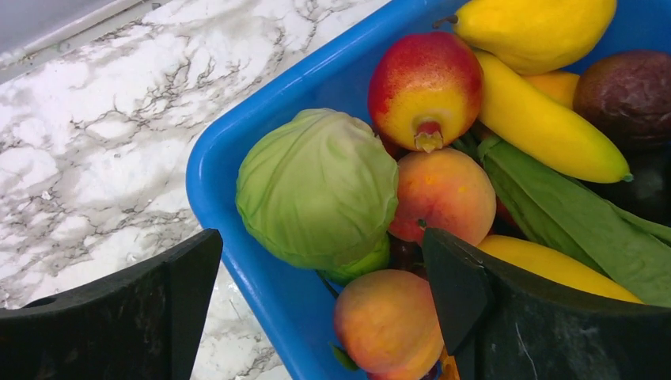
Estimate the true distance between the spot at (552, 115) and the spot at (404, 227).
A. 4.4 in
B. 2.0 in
A

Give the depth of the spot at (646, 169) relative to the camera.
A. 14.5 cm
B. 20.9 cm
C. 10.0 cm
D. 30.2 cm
B

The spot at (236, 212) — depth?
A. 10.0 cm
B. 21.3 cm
B

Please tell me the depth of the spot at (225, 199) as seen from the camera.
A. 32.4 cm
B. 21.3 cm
B

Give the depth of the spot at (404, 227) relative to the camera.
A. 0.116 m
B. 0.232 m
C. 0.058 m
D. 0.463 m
B

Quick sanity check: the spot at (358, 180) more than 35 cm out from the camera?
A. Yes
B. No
B

